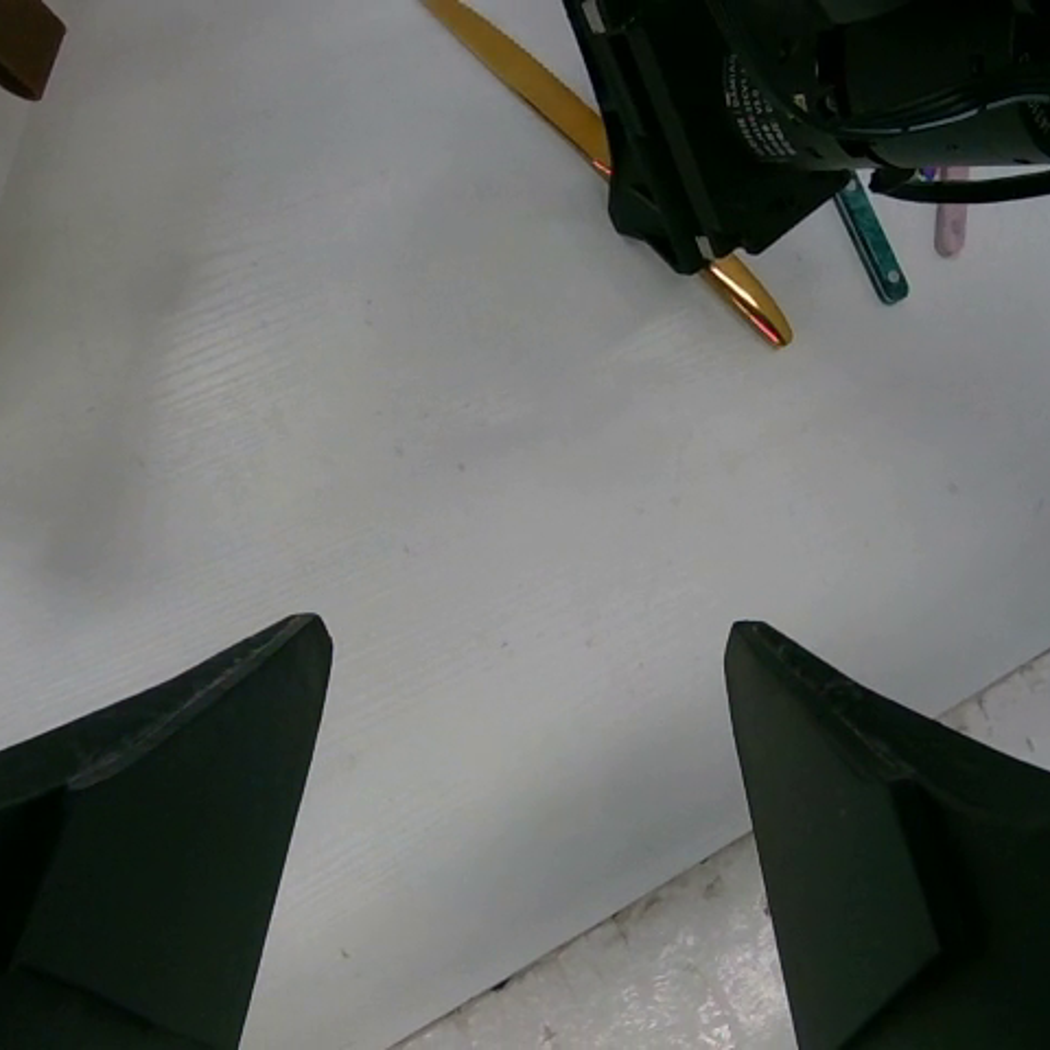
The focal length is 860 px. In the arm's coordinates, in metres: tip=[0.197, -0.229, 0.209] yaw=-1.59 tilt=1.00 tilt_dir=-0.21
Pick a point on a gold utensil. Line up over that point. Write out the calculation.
Gold utensil: at (491, 44)
Where the gripper would land: (404, 623)
Error right in the picture ~ 0.028 m
Error up in the picture ~ 0.239 m
Picture right, in the arm's axes = (cos(yaw), sin(yaw)) = (cos(-1.59), sin(-1.59)) = (-0.019, -1.000)
Picture up, in the arm's axes = (-sin(yaw), cos(yaw)) = (1.000, -0.019)
Move = error right * picture right + error up * picture up = 0.028 * (-0.019, -1.000) + 0.239 * (1.000, -0.019) = (0.238, -0.033) m
Goal = tip + move = (0.197, -0.229) + (0.238, -0.033) = (0.435, -0.262) m
Length of the move = sqrt(0.238**2 + (-0.033)**2) = 0.240 m
Lined up before the move (within 0.02 m)? 0.240 >= 0.02, so no
